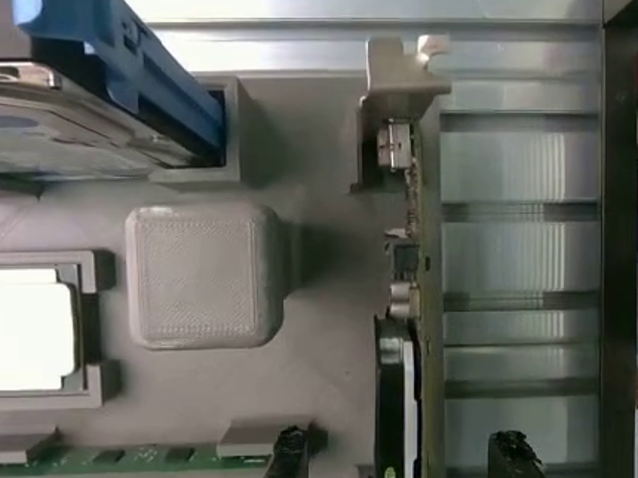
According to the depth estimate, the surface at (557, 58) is 25.4 centimetres from the camera.
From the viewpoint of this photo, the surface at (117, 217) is 25.7 centimetres away.
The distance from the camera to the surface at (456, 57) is 25.7 centimetres.
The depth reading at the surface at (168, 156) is 19.9 centimetres.
